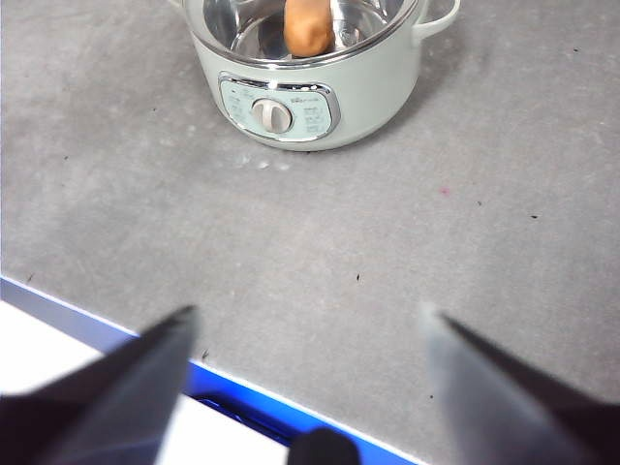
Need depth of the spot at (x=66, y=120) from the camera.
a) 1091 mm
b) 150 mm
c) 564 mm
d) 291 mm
c) 564 mm
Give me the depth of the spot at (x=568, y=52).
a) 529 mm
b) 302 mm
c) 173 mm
a) 529 mm
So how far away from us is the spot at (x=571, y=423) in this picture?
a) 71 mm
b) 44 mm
a) 71 mm
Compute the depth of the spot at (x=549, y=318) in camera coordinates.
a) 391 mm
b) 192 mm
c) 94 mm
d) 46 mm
a) 391 mm
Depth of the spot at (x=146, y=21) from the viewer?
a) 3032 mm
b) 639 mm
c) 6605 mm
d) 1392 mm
b) 639 mm
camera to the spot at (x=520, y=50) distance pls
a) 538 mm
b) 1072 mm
a) 538 mm
